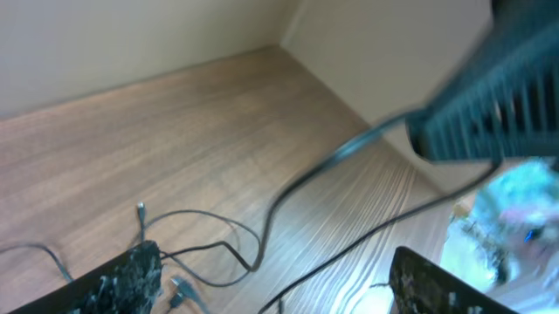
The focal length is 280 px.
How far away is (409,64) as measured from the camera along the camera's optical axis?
795 mm

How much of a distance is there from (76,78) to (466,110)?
61.5 centimetres

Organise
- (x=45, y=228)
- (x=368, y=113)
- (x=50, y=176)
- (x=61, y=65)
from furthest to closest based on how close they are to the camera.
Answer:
(x=368, y=113)
(x=61, y=65)
(x=50, y=176)
(x=45, y=228)

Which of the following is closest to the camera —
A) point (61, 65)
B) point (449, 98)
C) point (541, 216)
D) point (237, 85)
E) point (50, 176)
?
point (449, 98)

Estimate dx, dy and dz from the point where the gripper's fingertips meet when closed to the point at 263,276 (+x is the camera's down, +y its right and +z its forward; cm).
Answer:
(16.9, -2.8, 39.0)

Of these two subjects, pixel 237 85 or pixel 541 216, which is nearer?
pixel 237 85

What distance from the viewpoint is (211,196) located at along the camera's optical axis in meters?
0.533

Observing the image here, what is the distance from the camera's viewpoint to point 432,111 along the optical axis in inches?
3.72

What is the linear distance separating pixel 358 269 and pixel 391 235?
0.496ft

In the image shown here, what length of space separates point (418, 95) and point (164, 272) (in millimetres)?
780

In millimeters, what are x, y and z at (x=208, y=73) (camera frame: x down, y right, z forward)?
(-221, -188, 740)

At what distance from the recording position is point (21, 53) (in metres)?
0.412

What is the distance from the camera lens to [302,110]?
32.35 inches

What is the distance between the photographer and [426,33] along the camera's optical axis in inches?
29.23

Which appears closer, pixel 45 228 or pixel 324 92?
pixel 45 228

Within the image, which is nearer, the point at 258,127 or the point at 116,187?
the point at 116,187

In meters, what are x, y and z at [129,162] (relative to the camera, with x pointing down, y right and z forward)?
(0.009, -0.269, 0.504)

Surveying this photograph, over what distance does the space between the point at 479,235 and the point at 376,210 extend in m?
2.056

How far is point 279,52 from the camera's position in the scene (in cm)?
96.6

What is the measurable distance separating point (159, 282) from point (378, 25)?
0.879m

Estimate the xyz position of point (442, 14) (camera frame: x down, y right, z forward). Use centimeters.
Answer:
(-36.3, 41.0, 70.8)

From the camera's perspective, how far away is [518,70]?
0.085 m

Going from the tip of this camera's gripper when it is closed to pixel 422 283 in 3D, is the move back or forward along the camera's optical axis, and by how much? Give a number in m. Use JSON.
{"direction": "back", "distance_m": 0.018}

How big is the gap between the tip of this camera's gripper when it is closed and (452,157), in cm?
7.0

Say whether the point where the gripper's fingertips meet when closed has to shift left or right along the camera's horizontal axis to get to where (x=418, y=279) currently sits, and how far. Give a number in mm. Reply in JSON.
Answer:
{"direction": "right", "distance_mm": 40}

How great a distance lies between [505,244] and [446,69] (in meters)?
2.219

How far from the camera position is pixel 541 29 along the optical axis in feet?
0.267
